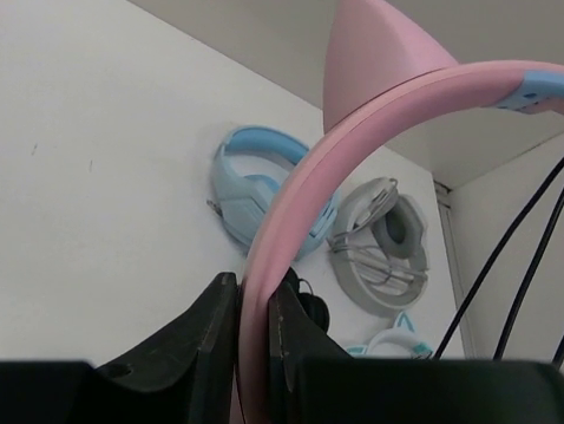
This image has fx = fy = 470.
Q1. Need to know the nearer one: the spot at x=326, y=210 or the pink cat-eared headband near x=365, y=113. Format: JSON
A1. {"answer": "pink cat-eared headband near x=365, y=113"}

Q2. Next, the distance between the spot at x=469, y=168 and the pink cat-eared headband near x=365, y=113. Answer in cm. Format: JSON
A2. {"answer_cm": 103.3}

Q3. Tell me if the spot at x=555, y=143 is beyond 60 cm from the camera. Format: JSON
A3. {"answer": true}

